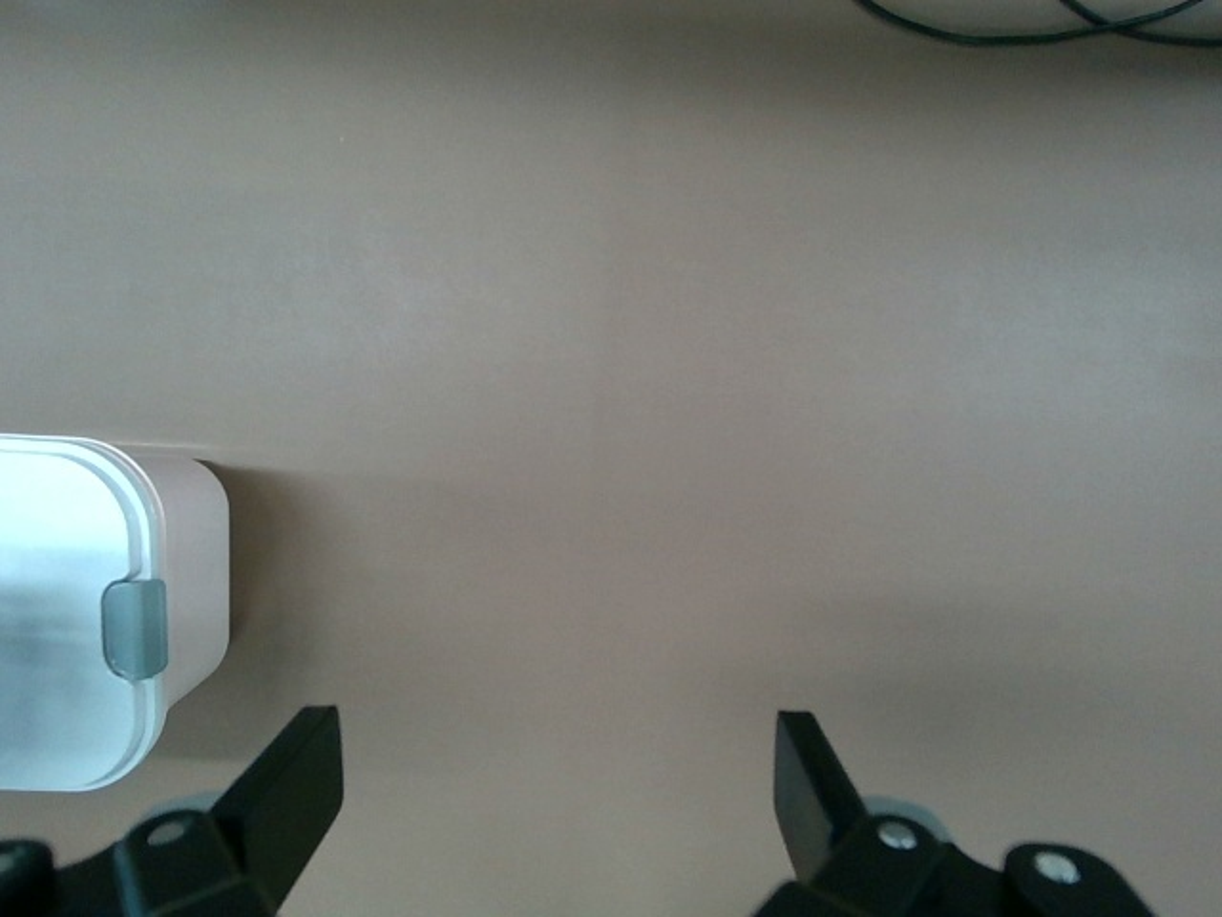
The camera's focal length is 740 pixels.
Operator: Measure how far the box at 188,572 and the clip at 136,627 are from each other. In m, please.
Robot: It comes to 0.066 m.
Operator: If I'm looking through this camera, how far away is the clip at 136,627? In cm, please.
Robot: I'd estimate 48.0 cm.
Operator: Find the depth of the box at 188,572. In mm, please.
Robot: It's 540 mm away.
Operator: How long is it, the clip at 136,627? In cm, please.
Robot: 6.7 cm or so.
